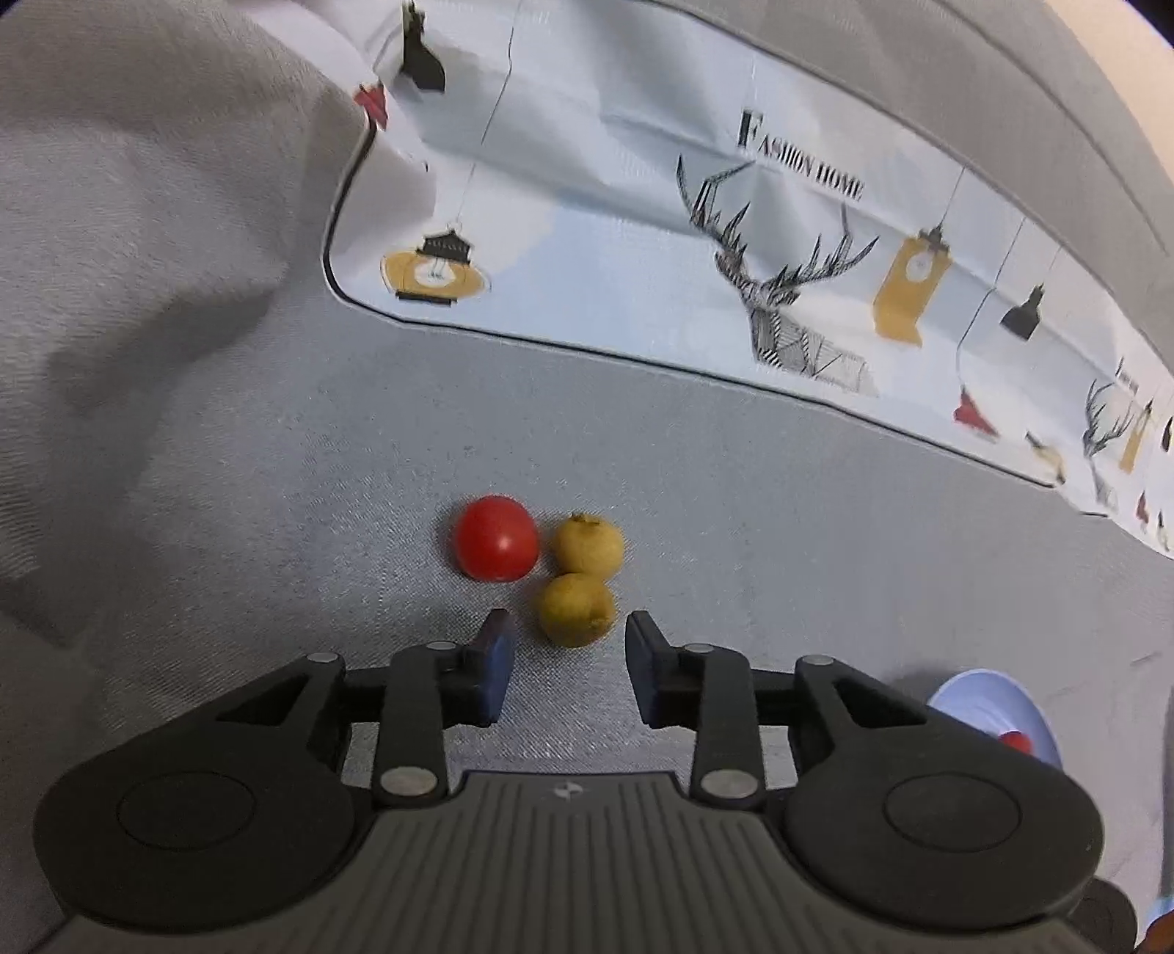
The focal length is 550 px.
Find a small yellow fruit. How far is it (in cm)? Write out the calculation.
Pixel: (577, 607)
Edge pixels: (542, 626), (610, 592)
Size in the image = sqrt((610 - 542)**2 + (626 - 592)**2) = 76 px
Real size ~ 2.7 cm
Depth = focal length * real size / size in the image = 550 * 2.7 / 76 = 19.5 cm
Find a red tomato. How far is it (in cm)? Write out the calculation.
Pixel: (495, 538)
Edge pixels: (496, 495), (496, 581)
Size in the image = 581 - 495 = 86 px
Real size ~ 3.1 cm
Depth = focal length * real size / size in the image = 550 * 3.1 / 86 = 19.8 cm
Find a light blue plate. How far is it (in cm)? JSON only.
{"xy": [988, 700], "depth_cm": 22.7}
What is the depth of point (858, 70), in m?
0.272
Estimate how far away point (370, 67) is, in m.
0.207
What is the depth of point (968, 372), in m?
0.447
